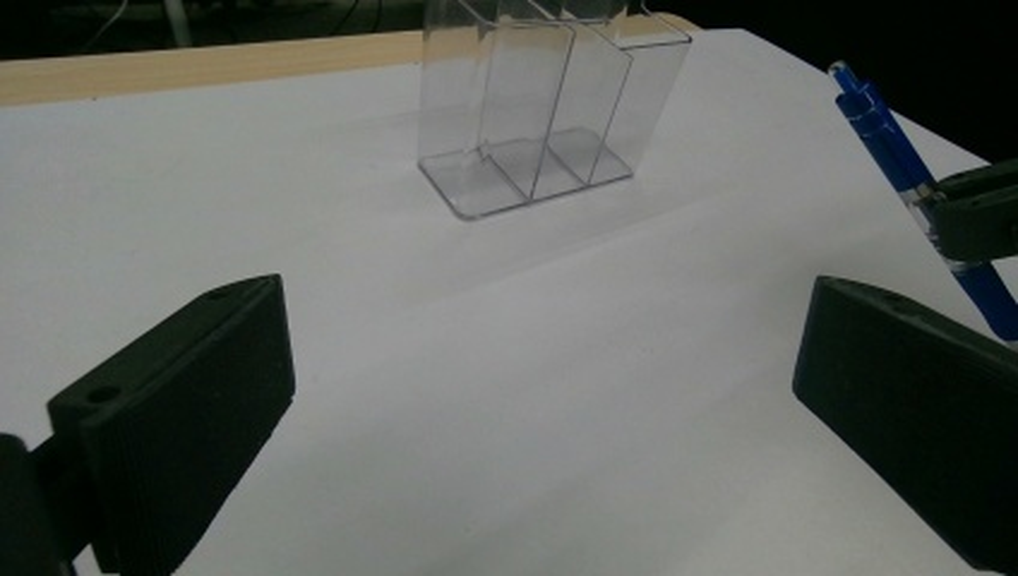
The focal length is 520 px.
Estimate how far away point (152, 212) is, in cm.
24.3
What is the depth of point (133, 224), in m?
0.24
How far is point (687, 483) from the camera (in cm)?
19.6
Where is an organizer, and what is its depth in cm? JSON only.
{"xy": [539, 109], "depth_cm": 24.4}
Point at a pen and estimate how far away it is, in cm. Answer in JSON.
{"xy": [894, 145], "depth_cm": 18.9}
